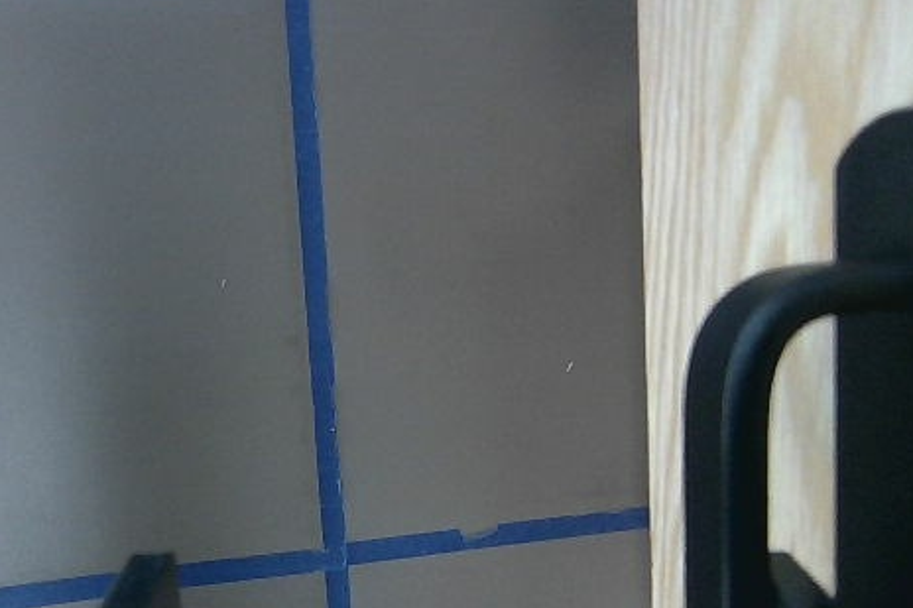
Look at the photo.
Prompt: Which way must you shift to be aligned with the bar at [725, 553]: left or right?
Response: right

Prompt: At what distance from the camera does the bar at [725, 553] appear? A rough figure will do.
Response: 5 inches

